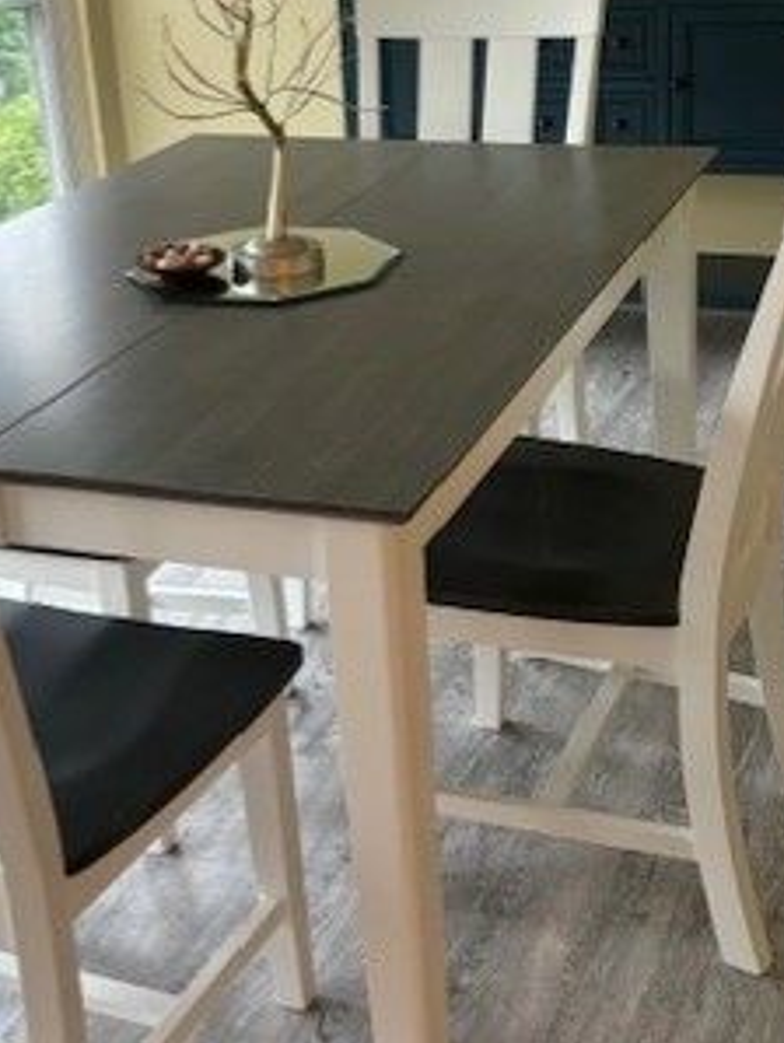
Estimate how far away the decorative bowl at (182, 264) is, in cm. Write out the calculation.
Endpoints: (137, 264), (227, 261)
Physical size ≈ 11.2 cm
Size in the image = sqrt((227 - 137)^2 + (264 - 261)^2) = 90 px
Focal length ≈ 1680 px
Distance from the camera = focal length * physical size / size in the image = 1680 * 11.2 / 90 = 209.1 cm
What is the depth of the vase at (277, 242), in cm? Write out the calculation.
Endpoints: (274, 141), (321, 283)
Physical size ≈ 18.7 cm
Size in the image = sqrt((321 - 274)^2 + (283 - 141)^2) = 150 px
Distance from the camera = focal length * physical size / size in the image = 1680 * 18.7 / 150 = 209.4 cm
